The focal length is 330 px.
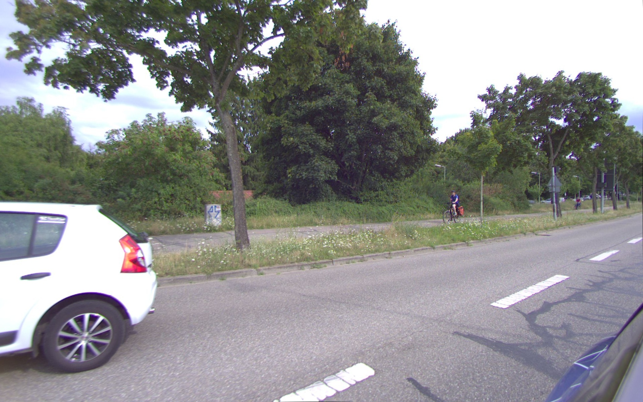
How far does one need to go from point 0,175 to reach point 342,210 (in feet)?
45.1

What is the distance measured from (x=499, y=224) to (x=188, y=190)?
13.9 meters

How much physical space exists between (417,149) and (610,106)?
12706 millimetres

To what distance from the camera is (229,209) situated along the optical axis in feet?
50.3

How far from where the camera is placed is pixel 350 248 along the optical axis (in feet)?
30.2

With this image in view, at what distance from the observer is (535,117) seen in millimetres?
22051

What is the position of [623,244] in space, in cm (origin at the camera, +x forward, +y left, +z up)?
(1147, -1057, -157)

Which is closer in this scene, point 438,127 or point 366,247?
point 366,247

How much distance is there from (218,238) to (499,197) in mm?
28357

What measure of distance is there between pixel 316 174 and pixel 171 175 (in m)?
6.71

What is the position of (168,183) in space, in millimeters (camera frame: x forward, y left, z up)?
(14749, 6605, 588)

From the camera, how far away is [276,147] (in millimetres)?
20285

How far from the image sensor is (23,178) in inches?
434

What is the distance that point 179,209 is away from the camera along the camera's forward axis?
14.0m

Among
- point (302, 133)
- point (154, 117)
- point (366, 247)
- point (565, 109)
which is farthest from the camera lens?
point (565, 109)

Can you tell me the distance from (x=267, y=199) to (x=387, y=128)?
7.14 m

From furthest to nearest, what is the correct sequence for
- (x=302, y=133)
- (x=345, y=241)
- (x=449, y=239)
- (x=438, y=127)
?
(x=438, y=127), (x=302, y=133), (x=449, y=239), (x=345, y=241)

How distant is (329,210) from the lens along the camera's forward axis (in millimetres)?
17758

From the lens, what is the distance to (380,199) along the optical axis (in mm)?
20683

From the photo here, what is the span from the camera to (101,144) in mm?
14093

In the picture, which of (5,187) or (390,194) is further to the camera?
(390,194)

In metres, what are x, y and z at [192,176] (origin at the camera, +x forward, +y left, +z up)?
(14.88, 5.59, 0.91)

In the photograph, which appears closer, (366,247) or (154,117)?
(366,247)
